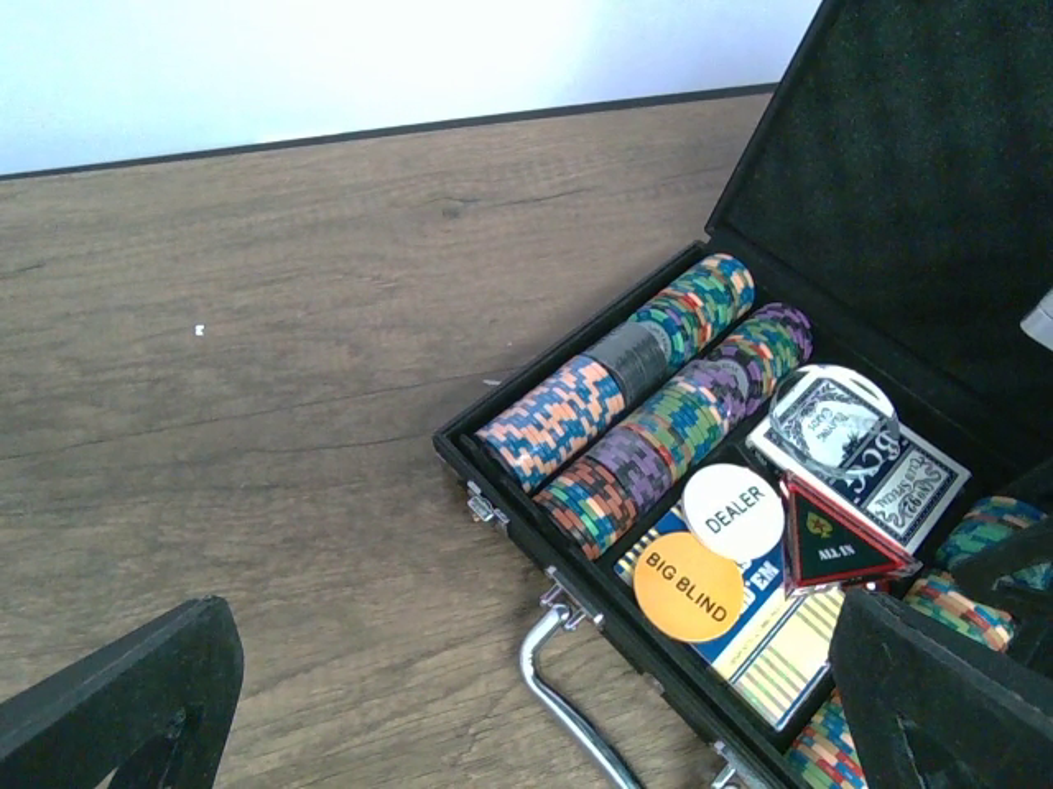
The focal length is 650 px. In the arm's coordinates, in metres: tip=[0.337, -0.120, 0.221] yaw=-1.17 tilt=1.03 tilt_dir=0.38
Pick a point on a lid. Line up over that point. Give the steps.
Lid: at (894, 176)
Spot straight below the gripper: (525, 761)
Error right in the picture ≈ 0.179 m
Error up in the picture ≈ 0.239 m
Picture right, in the arm's axes = (cos(yaw), sin(yaw)) = (cos(-1.17), sin(-1.17)) = (0.390, -0.921)
Picture up, in the arm's axes = (-sin(yaw), cos(yaw)) = (0.921, 0.390)
Move = error right * picture right + error up * picture up = 0.179 * (0.390, -0.921) + 0.239 * (0.921, 0.390) = (0.290, -0.072) m
New position = tip + move = (0.337, -0.120) + (0.290, -0.072) = (0.627, -0.192) m
Distance to move = sqrt(0.290^2 + (-0.072)^2) = 0.299 m
Lined up already (within 0.02 m)? 0.299 >= 0.02, so no
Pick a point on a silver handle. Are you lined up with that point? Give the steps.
Silver handle: at (556, 617)
Spot straight below the gripper: (525, 761)
Error right in the picture ≈ 0.014 m
Error up in the picture ≈ 0.056 m
Picture right, in the arm's axes = (cos(yaw), sin(yaw)) = (cos(-1.17), sin(-1.17)) = (0.390, -0.921)
Picture up, in the arm's axes = (-sin(yaw), cos(yaw)) = (0.921, 0.390)
Move = error right * picture right + error up * picture up = 0.014 * (0.390, -0.921) + 0.056 * (0.921, 0.390) = (0.057, 0.009) m
New position = tip + move = (0.337, -0.120) + (0.057, 0.009) = (0.394, -0.111) m
Distance to move = sqrt(0.057^2 + 0.009^2) = 0.058 m
Lined up (within 0.02 m)? 0.058 >= 0.02, so no
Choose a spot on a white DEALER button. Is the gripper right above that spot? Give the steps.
White DEALER button: at (732, 510)
Spot straight below the gripper: (525, 761)
Error right in the picture ≈ 0.093 m
Error up in the picture ≈ 0.096 m
Picture right, in the arm's axes = (cos(yaw), sin(yaw)) = (cos(-1.17), sin(-1.17)) = (0.390, -0.921)
Picture up, in the arm's axes = (-sin(yaw), cos(yaw)) = (0.921, 0.390)
Move = error right * picture right + error up * picture up = 0.093 * (0.390, -0.921) + 0.096 * (0.921, 0.390) = (0.125, -0.048) m
New position = tip + move = (0.337, -0.120) + (0.125, -0.048) = (0.462, -0.168) m
Distance to move = sqrt(0.125^2 + (-0.048)^2) = 0.134 m
Lined up (within 0.02 m)? 0.134 >= 0.02, so no
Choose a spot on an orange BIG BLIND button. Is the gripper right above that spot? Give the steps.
Orange BIG BLIND button: at (688, 590)
Spot straight below the gripper: (525, 761)
Error right in the picture ≈ 0.069 m
Error up in the picture ≈ 0.061 m
Picture right, in the arm's axes = (cos(yaw), sin(yaw)) = (cos(-1.17), sin(-1.17)) = (0.390, -0.921)
Picture up, in the arm's axes = (-sin(yaw), cos(yaw)) = (0.921, 0.390)
Move = error right * picture right + error up * picture up = 0.069 * (0.390, -0.921) + 0.061 * (0.921, 0.390) = (0.083, -0.040) m
New position = tip + move = (0.337, -0.120) + (0.083, -0.040) = (0.420, -0.160) m
Distance to move = sqrt(0.083^2 + (-0.040)^2) = 0.092 m
Lined up (within 0.02 m)? 0.092 >= 0.02, so no
